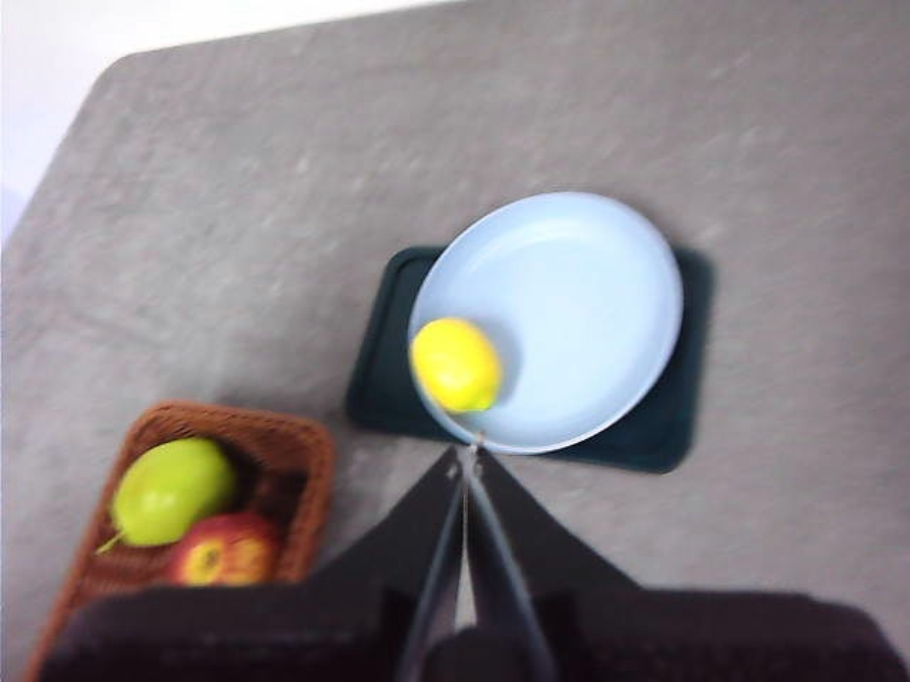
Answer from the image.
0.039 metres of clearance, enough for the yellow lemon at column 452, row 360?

No.

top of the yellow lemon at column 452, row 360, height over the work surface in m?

0.062

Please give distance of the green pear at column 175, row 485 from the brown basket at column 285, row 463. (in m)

0.078

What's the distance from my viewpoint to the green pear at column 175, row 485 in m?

0.464

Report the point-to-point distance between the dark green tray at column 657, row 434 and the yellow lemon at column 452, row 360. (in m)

0.145

